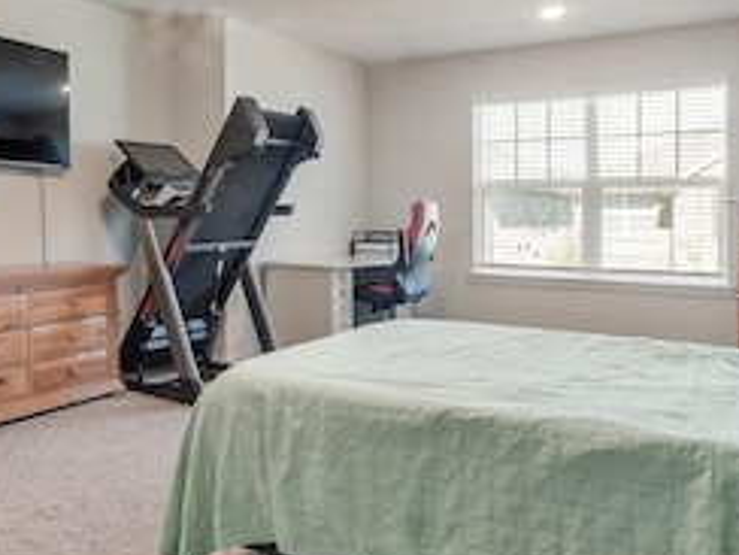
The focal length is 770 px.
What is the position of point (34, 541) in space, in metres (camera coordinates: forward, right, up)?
(2.45, -1.10, -0.85)

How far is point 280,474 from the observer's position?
201 cm

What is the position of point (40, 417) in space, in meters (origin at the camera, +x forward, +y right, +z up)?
(3.82, -1.70, -0.71)

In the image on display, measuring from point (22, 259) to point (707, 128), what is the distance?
4.54m

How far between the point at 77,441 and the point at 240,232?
144cm

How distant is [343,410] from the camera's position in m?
1.95

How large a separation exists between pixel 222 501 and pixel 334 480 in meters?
0.35

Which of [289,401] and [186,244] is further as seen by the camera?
[186,244]

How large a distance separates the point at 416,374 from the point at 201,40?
346 centimetres

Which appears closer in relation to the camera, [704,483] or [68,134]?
[704,483]

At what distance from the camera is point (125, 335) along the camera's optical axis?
178 inches

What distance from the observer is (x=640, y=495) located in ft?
5.52

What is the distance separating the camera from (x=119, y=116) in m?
4.74

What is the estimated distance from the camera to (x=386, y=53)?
6064mm

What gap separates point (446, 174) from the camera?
6.32 m

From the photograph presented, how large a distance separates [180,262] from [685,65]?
370 centimetres

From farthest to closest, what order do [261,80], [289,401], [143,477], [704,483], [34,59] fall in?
1. [261,80]
2. [34,59]
3. [143,477]
4. [289,401]
5. [704,483]

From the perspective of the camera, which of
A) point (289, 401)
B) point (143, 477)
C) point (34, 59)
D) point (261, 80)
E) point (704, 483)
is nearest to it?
point (704, 483)

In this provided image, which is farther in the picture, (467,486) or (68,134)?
(68,134)

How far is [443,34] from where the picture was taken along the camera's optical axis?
5.52m

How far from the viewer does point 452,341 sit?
8.79 ft

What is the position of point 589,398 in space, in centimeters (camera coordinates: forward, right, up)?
(195, 49, -27)

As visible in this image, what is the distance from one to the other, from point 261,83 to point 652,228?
2949 millimetres
